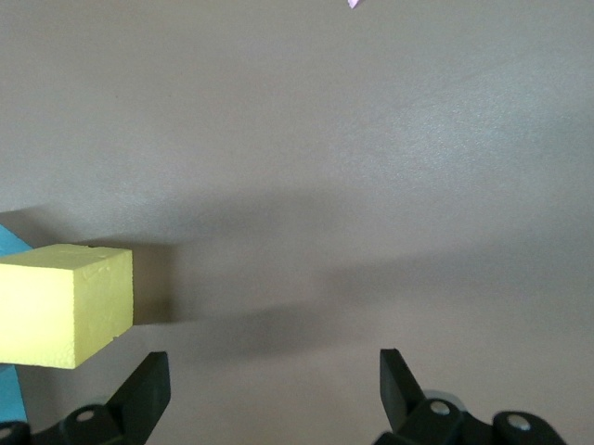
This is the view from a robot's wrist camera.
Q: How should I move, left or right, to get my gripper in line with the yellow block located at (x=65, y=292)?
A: left
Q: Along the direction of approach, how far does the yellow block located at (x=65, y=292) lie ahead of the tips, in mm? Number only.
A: 42
